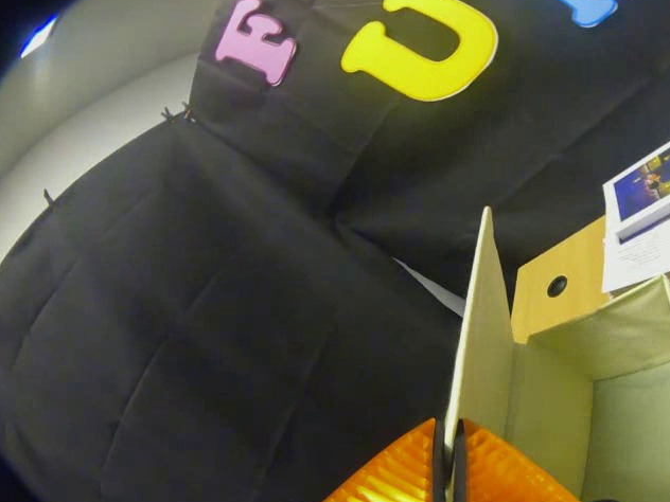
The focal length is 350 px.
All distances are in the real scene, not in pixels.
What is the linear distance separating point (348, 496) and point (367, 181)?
0.954 m

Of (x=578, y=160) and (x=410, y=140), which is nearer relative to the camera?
(x=578, y=160)

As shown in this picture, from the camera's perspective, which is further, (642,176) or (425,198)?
(425,198)

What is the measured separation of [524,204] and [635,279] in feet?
1.567

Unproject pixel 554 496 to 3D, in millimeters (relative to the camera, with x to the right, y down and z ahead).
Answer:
(53, 78, 57)

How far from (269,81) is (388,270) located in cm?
76.5

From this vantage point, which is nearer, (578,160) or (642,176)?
(642,176)

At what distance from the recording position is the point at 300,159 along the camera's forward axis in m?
1.039

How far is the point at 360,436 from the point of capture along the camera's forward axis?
759 millimetres

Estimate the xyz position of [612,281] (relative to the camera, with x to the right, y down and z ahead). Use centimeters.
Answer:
(39.1, 4.2, 38.1)

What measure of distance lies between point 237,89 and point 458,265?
96.1 centimetres

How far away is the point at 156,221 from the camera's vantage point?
2.830 feet

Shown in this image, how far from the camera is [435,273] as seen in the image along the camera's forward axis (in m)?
1.102

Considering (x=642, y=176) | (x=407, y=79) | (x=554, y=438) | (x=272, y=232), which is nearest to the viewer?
(x=554, y=438)

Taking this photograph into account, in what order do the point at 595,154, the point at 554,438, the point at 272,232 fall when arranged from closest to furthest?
the point at 554,438
the point at 595,154
the point at 272,232

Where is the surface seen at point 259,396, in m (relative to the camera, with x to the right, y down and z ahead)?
(-0.199, 0.370, 0.735)

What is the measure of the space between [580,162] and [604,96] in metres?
0.195

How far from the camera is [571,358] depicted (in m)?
0.351

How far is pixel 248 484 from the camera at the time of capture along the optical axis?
0.592 metres

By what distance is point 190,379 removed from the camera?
2.289 ft

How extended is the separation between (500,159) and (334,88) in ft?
1.547

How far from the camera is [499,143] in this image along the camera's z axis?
70.1 cm

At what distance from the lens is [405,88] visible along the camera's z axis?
2.387 feet
